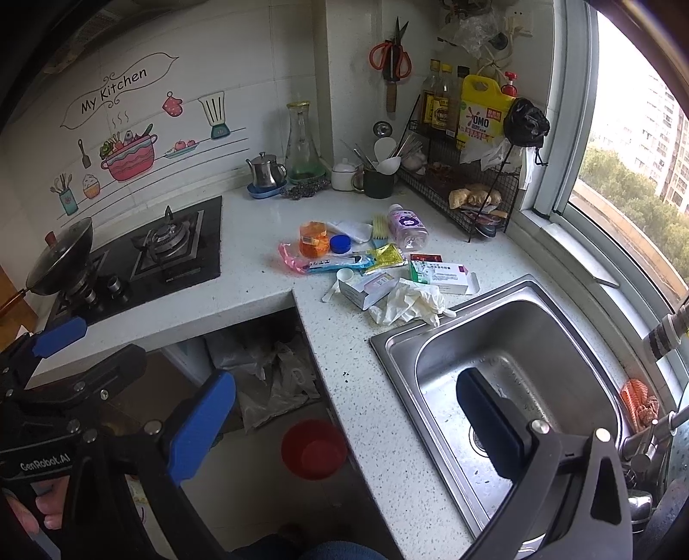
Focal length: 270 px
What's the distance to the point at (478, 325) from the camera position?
42.8 cm
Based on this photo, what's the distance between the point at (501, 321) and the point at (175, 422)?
53.7 cm
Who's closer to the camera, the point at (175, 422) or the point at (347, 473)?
the point at (175, 422)
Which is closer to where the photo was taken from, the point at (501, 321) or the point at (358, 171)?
the point at (501, 321)
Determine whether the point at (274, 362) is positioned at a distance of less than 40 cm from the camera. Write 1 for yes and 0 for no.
0
